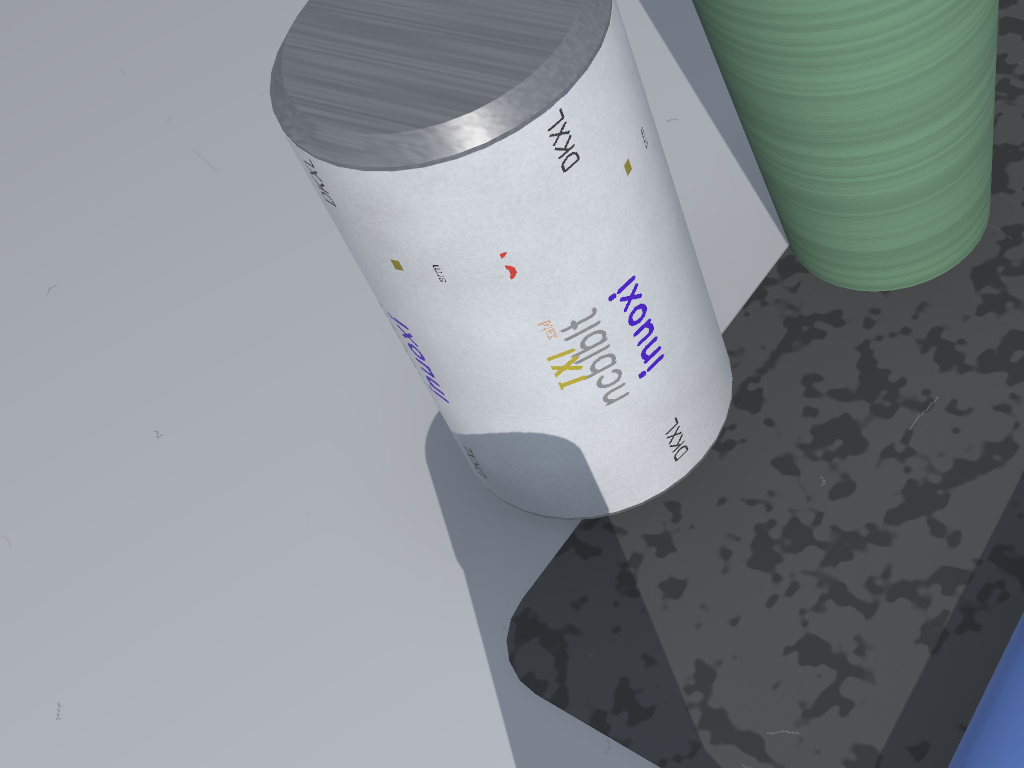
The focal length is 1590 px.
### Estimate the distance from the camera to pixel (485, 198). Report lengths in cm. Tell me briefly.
Depth: 28 cm.

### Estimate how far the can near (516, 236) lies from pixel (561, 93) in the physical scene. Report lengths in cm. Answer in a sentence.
I'd say 3 cm.

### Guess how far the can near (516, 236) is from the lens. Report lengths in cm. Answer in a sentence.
I'd say 29 cm.

